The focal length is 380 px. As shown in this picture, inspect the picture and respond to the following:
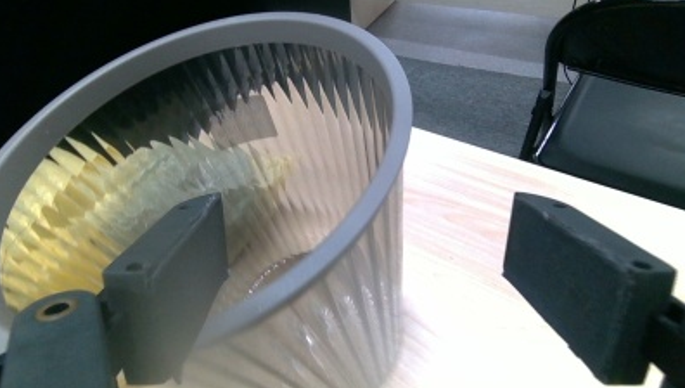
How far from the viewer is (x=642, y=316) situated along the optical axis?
2.62 inches

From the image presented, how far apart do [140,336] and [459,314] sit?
1.074ft

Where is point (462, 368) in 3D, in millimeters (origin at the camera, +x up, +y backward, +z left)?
(-147, -320, -101)

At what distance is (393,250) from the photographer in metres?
0.184

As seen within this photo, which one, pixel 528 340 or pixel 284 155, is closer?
pixel 284 155

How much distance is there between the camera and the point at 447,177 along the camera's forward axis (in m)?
0.450

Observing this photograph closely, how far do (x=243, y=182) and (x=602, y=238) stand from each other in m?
0.271

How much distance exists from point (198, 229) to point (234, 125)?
215mm

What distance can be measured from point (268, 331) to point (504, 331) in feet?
0.917

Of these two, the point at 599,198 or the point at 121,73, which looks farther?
the point at 599,198

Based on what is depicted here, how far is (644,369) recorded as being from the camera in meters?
0.070

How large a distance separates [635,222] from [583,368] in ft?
0.529

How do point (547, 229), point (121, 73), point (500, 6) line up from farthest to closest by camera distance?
point (500, 6) > point (121, 73) > point (547, 229)

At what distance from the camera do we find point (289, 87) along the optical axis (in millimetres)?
255

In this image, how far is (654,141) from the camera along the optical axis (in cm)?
70.9

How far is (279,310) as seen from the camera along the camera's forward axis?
0.115 metres

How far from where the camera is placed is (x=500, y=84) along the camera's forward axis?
59.41 inches

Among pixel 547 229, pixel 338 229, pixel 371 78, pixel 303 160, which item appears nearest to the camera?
pixel 547 229

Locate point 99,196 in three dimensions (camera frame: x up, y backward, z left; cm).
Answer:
(-0.2, -23.2, 15.3)

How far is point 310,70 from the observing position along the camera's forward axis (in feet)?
0.777

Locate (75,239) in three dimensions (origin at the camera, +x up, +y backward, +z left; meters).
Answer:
(-0.026, -0.211, 0.153)

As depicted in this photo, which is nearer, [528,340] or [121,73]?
[121,73]

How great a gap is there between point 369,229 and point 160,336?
79 mm
